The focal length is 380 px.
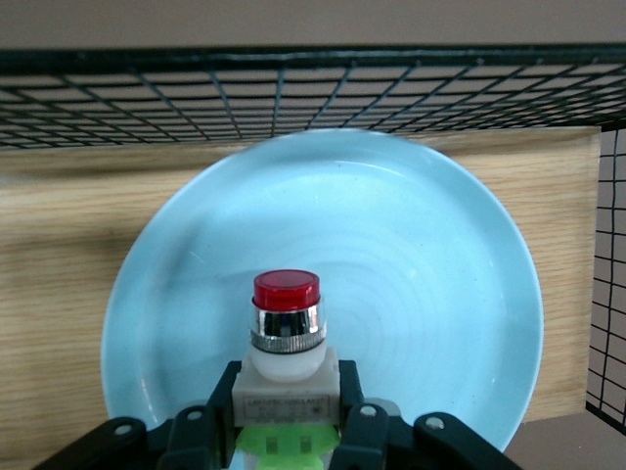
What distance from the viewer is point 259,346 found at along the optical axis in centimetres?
13.4

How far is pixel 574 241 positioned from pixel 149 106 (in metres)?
0.201

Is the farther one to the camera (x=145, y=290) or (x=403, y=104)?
(x=145, y=290)

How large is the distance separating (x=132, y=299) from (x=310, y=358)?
73 millimetres

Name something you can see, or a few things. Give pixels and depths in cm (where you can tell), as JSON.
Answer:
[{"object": "red button", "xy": [287, 328], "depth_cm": 13.0}, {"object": "pale blue plate", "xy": [411, 246], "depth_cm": 17.2}, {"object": "black wire basket", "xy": [292, 87]}]

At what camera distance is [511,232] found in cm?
16.6

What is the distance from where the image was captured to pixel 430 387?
7.29 inches

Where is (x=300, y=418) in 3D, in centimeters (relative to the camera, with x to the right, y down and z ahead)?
(-0.5, 6.3, 13.4)

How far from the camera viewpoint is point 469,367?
185 millimetres

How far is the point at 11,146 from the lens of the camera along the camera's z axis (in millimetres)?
137

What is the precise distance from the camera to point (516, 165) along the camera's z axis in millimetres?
178

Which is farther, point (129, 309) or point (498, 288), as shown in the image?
point (498, 288)

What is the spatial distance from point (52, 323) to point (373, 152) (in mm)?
149

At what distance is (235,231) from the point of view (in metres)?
0.156

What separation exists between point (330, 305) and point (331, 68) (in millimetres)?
117

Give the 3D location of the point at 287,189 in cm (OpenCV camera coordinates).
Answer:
(-1.2, -2.0, 15.6)

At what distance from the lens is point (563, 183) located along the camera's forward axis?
18.4 centimetres

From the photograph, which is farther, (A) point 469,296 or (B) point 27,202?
(A) point 469,296
